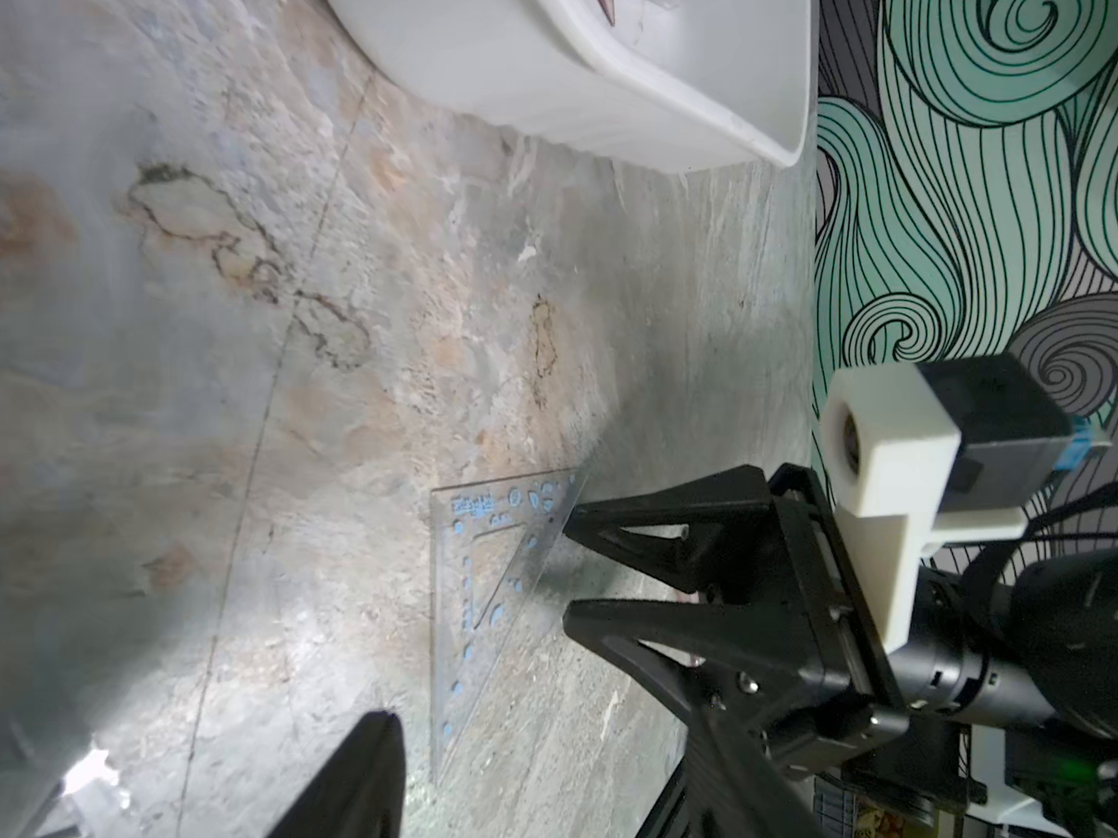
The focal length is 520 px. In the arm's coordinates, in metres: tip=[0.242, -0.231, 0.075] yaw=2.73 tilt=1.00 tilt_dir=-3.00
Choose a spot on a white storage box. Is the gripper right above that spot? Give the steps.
White storage box: pixel (682, 89)
Going straight down, the gripper lands at: (338, 645)
Gap right in the picture ≈ 0.053 m
Gap up in the picture ≈ 0.133 m
Picture right, in the arm's axes = (cos(yaw), sin(yaw)) = (cos(2.73), sin(2.73)) = (-0.916, 0.400)
Picture up, in the arm's axes = (-sin(yaw), cos(yaw)) = (-0.400, -0.916)
Move = gap right × picture right + gap up × picture up = 0.053 × (-0.916, 0.400) + 0.133 × (-0.400, -0.916) = (-0.102, -0.101) m
New position = tip + move = (0.242, -0.231) + (-0.102, -0.101) = (0.140, -0.332) m
Length of the move = √((-0.102)² + (-0.101)²) = 0.144 m
Lined up (within 0.02 m)? 0.144 ≥ 0.02, so no
